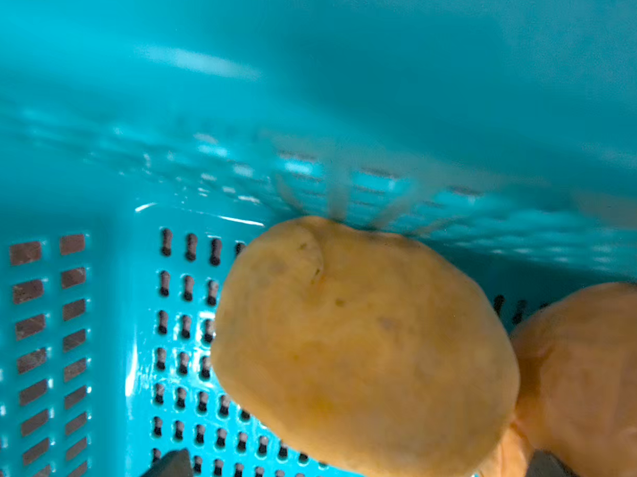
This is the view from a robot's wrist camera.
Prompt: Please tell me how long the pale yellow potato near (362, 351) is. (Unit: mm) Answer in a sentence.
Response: End to end, the pale yellow potato near (362, 351) spans about 81 millimeters.

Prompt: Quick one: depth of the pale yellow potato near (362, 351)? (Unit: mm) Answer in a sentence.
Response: The distance from the camera to the pale yellow potato near (362, 351) comes out to 82 millimeters.

